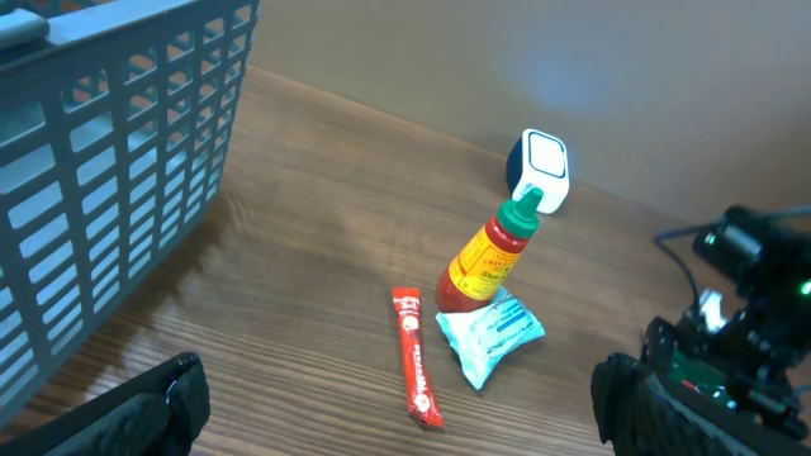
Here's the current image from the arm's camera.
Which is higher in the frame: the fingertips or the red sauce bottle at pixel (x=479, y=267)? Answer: the red sauce bottle at pixel (x=479, y=267)
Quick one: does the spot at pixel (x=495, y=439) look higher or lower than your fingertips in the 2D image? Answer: lower
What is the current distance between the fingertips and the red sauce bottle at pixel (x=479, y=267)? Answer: around 13.6 in
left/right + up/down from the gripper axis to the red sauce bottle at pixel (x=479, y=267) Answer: right 3.0 in and down 6.0 in
